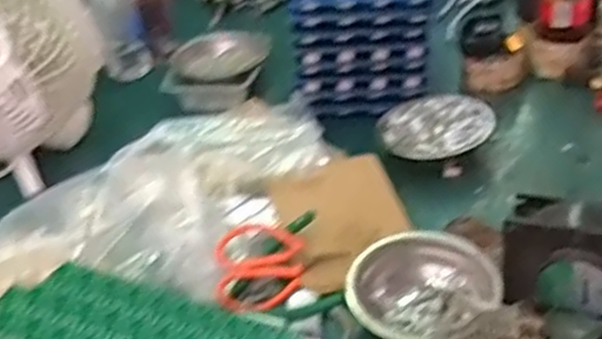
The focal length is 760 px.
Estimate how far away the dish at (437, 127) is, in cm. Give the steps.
Endpoints: (377, 131), (497, 118)
Real size ~ 13.9 cm
Size in pixels = sqrt((497 - 377)**2 + (131 - 118)**2) = 121 px
Depth = focal length * real size / size in pixels = 760 * 13.9 / 121 = 87.3 cm
